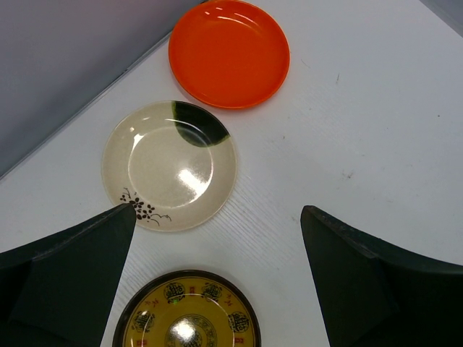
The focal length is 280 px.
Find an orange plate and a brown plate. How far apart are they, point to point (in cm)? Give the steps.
Orange plate: pixel (230, 53), depth ~ 36.1 cm
Brown plate: pixel (187, 314), depth ~ 30.1 cm
Gap across the image ~ 31.0 cm
Depth gap = 36.1 - 30.1 = 6.0 cm
Distance = sqrt(gap across the image**2 + depth gap**2) = sqrt(31.0**2 + 6.0**2) = 31.6 cm
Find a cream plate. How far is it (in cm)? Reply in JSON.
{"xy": [170, 165], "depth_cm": 33.0}
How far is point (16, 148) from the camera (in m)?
0.332
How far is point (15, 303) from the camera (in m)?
0.067
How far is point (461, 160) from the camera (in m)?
0.370
